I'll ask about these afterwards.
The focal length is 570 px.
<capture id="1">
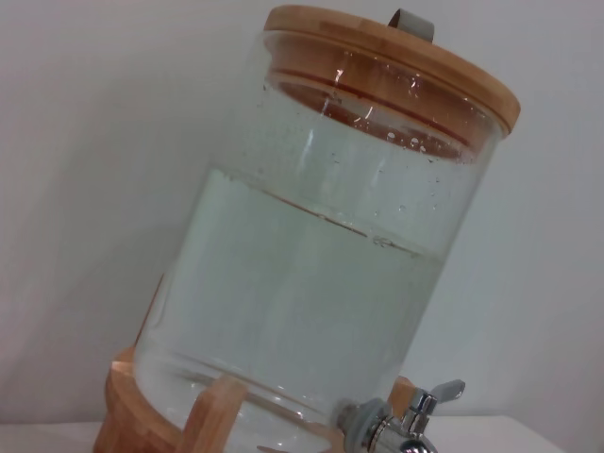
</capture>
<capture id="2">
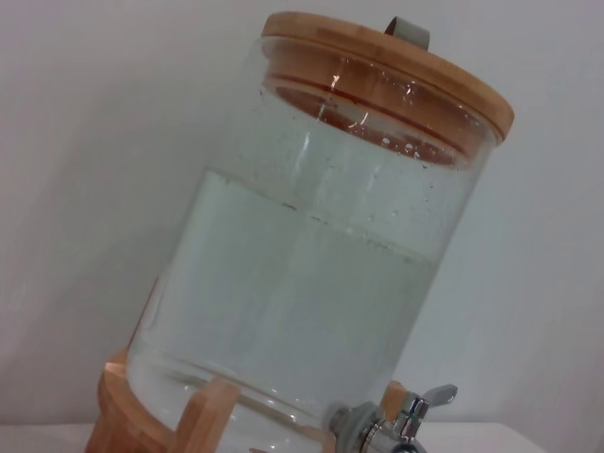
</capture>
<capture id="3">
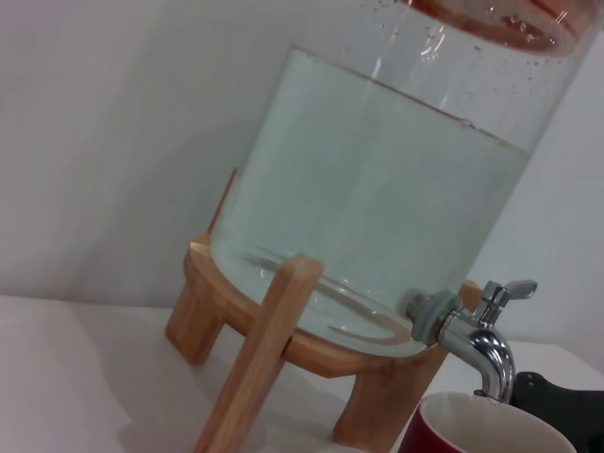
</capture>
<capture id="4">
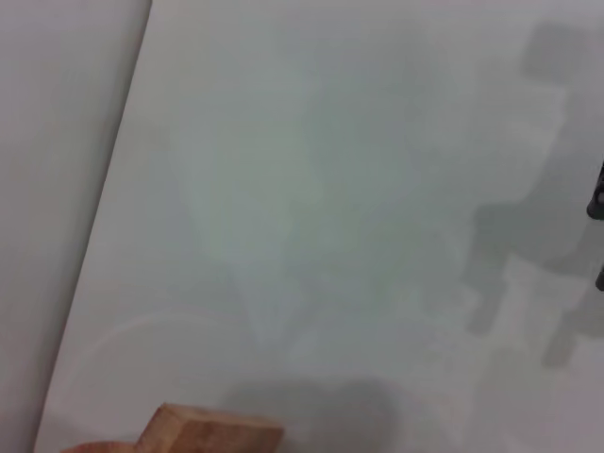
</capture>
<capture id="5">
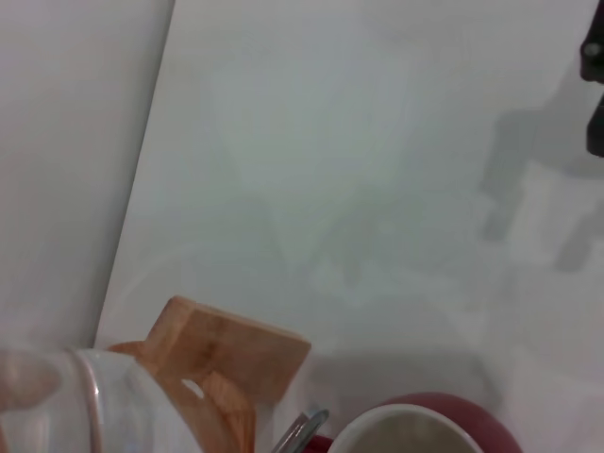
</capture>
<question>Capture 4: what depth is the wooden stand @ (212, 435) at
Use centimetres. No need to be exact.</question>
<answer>Roughly 25 centimetres</answer>
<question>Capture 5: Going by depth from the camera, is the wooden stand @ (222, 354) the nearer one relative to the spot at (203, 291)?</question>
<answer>Yes</answer>
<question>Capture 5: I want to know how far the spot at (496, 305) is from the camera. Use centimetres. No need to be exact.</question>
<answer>Roughly 31 centimetres</answer>
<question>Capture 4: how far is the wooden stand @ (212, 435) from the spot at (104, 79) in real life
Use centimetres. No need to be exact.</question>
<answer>Roughly 31 centimetres</answer>
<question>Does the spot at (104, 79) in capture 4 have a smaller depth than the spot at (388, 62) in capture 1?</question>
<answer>No</answer>
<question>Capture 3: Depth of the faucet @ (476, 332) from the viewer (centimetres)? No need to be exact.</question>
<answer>Roughly 29 centimetres</answer>
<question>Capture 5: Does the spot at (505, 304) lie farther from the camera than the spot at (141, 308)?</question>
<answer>No</answer>
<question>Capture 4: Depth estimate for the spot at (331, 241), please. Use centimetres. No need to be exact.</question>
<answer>Roughly 37 centimetres</answer>
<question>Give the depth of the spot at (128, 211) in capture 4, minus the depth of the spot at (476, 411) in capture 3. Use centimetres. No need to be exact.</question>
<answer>14 centimetres</answer>
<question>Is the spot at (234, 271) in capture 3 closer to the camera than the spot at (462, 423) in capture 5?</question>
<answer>No</answer>
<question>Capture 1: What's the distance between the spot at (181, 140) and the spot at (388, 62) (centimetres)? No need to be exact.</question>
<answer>Roughly 20 centimetres</answer>
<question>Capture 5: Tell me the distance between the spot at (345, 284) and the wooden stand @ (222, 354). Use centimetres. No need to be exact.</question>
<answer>Roughly 11 centimetres</answer>
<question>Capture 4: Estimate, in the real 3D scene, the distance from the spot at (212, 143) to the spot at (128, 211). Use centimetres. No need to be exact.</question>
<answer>Roughly 8 centimetres</answer>
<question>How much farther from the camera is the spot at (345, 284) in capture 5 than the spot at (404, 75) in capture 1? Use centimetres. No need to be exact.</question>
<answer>8 centimetres</answer>
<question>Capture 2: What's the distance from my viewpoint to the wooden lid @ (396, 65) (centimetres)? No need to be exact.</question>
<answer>Roughly 27 centimetres</answer>
